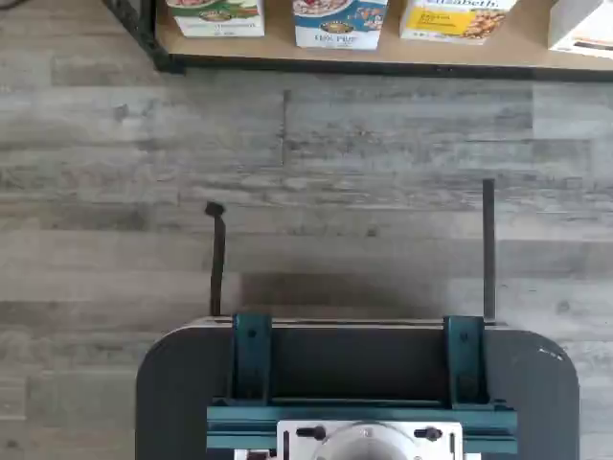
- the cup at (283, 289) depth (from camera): No cup in this image
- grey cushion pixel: No grey cushion in view
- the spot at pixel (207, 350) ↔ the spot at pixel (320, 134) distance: 18.5 inches
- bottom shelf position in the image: (384, 65)
